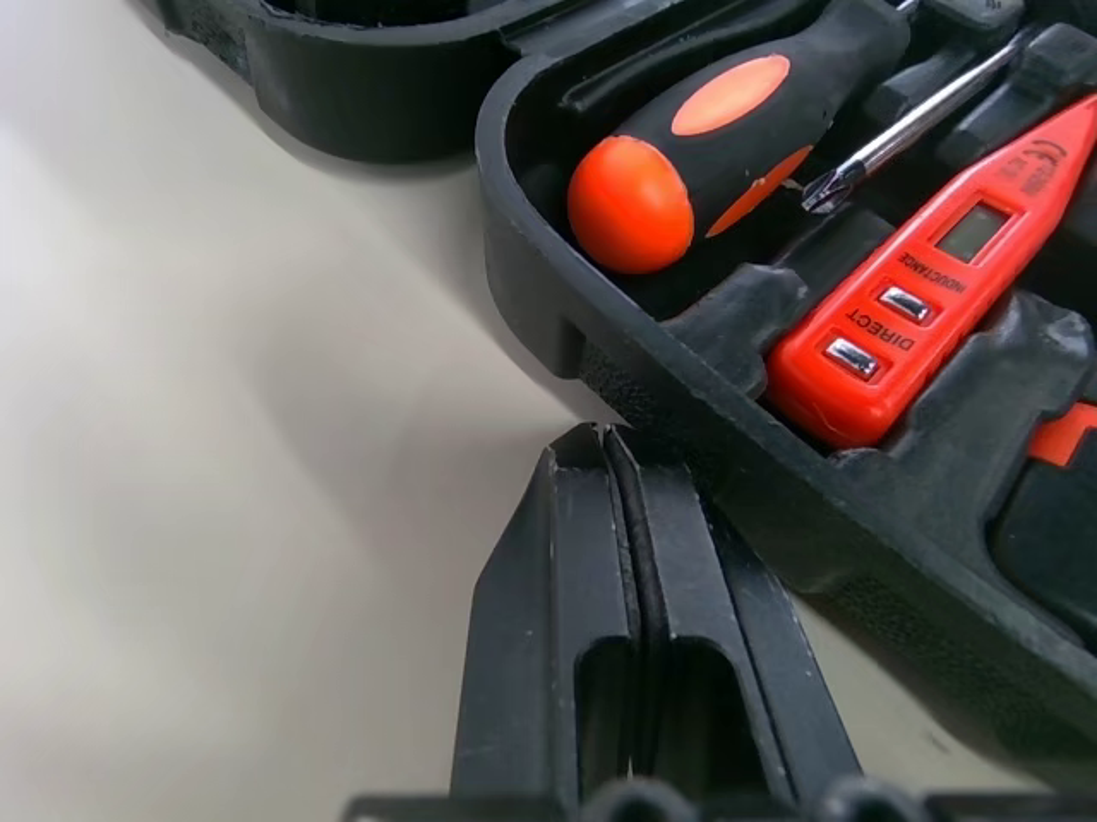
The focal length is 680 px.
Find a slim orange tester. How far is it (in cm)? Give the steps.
Location: (851, 369)
Opposite edges: (908, 222), (989, 303)
Span in pixels = sqrt((989 - 908)**2 + (303 - 222)**2) = 115 px
Physical span ~ 1.8 cm
Depth = focal length * physical span / span in pixels = 680 * 1.8 / 115 = 10.6 cm
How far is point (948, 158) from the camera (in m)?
0.124
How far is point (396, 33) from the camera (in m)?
0.104
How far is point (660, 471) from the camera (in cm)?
7.4
